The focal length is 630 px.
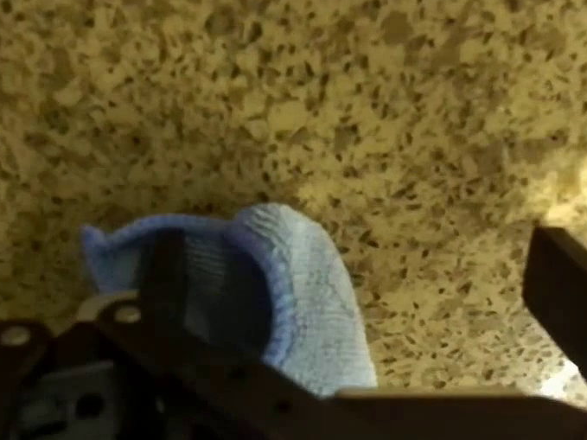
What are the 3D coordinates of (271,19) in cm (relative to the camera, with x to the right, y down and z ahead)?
(-0.5, -4.7, 14.8)

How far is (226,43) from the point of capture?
0.150m

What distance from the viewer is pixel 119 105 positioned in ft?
0.506

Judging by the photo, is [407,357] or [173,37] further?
[407,357]

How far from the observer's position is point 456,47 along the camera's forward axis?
154 mm

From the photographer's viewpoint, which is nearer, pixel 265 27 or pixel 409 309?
pixel 265 27

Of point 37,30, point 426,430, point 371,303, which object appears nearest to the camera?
point 426,430

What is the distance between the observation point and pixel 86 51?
0.485ft

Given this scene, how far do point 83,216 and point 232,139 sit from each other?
46mm

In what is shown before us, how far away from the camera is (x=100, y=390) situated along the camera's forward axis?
0.367 feet

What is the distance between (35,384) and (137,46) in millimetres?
85

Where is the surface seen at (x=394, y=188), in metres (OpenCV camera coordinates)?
(0.026, -0.008, 0.169)

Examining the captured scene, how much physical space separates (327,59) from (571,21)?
57 mm

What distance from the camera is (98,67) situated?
15.0 cm

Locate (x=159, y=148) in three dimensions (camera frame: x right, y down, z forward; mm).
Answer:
(-34, -18, 160)

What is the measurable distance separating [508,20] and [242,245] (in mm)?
82

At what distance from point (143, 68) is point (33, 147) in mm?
36

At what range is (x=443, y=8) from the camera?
150 mm

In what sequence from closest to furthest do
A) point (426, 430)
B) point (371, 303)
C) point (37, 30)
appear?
point (426, 430) < point (37, 30) < point (371, 303)

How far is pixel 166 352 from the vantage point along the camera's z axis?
0.335ft

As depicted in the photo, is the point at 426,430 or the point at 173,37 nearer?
the point at 426,430

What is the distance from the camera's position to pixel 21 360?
98 mm

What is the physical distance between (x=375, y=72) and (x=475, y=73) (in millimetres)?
24
